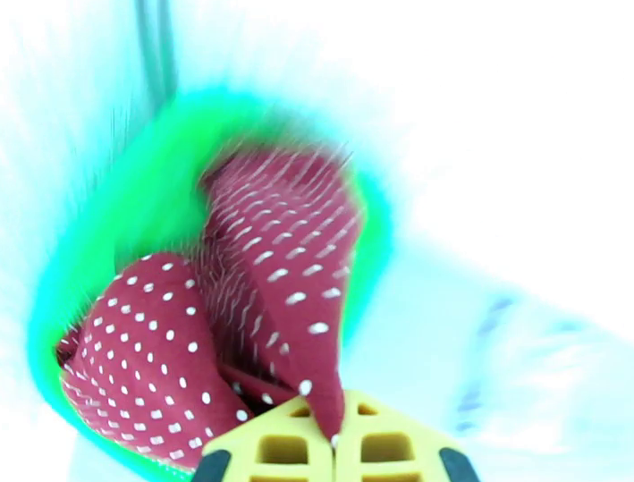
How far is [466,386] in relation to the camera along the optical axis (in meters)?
0.447

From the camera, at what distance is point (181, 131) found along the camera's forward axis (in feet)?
1.189

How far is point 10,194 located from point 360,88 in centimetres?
31.4

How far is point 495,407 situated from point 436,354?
0.434 ft

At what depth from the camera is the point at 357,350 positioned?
0.431 meters

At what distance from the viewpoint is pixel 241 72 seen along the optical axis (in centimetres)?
33.5

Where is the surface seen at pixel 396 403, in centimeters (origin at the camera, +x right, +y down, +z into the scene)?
(9.6, 19.8, 41.9)

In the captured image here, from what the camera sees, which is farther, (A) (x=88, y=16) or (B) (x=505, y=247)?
(B) (x=505, y=247)

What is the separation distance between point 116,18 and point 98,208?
0.596ft

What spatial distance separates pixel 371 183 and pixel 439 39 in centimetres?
18.5

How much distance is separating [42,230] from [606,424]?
0.924m

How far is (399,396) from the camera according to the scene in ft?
1.387

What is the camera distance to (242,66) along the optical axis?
1.073 feet

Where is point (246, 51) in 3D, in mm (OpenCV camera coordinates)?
(-65, -173, 309)

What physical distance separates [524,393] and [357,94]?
1.566ft

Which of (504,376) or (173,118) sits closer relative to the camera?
(173,118)

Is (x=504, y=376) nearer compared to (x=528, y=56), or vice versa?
(x=528, y=56)

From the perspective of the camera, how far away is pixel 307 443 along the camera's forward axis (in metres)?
0.067

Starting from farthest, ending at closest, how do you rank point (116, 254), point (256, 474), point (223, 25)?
1. point (116, 254)
2. point (223, 25)
3. point (256, 474)

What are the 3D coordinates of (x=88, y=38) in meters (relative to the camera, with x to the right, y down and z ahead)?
(-0.186, -0.162, 0.225)

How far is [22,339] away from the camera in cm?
26.7

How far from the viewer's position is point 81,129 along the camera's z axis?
0.279m

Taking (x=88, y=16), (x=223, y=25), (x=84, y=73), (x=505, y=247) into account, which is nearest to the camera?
(x=88, y=16)
